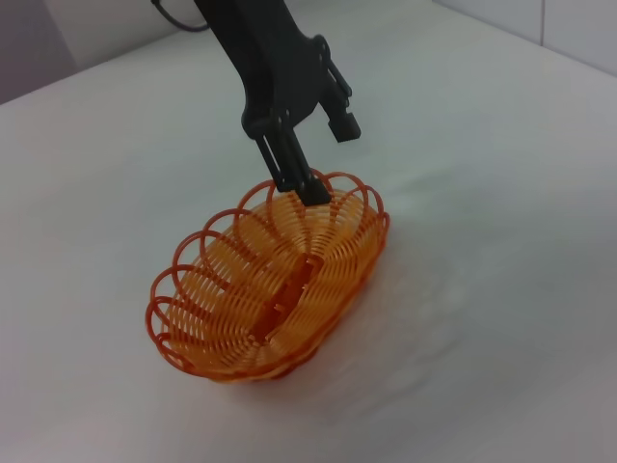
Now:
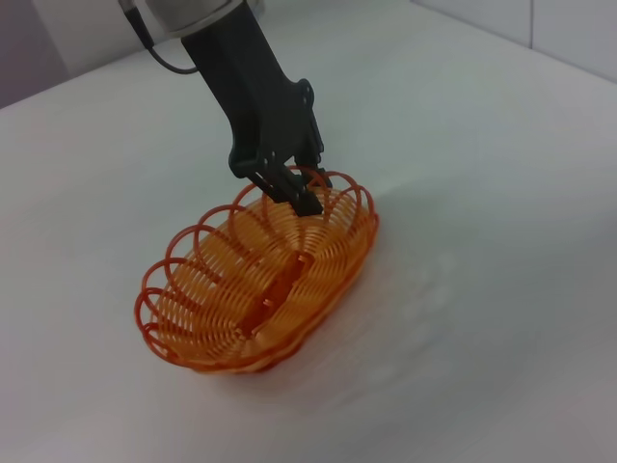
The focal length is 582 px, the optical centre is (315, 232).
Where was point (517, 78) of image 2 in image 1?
[527, 76]
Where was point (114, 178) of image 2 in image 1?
[121, 174]
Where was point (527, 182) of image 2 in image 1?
[537, 183]
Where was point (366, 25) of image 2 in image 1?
[376, 21]
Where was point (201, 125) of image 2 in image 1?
[209, 121]
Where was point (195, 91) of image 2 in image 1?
[202, 86]
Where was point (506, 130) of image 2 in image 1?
[516, 129]
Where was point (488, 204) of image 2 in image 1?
[497, 205]
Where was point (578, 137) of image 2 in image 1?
[590, 137]
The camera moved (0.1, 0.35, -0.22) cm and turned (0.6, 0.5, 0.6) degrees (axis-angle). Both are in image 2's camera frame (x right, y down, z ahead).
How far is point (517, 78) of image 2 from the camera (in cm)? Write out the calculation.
In image 1: (527, 76)
Lens distortion: small
With the camera's turn undone = (527, 76) rotated by (-0.6, -0.5, -0.6) degrees = (519, 81)
Parallax in y = 81 - 78 = 3 px, too small to triangulate
Depth ≈ 52.2 cm
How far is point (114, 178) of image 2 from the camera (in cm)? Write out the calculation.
In image 1: (121, 174)
Lens distortion: small
With the camera's turn undone = (121, 174) rotated by (-0.6, -0.5, -0.6) degrees = (115, 182)
Parallax in y = 182 - 178 = 4 px, too small to triangulate
Depth ≈ 54.6 cm
